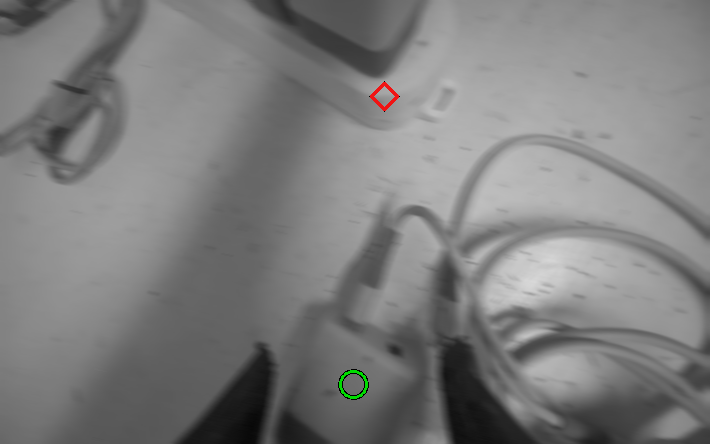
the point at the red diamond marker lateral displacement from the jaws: Right by 0.013 m
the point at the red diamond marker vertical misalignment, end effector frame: Up by 0.083 m
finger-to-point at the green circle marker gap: 0.010 m
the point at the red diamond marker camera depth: 0.093 m
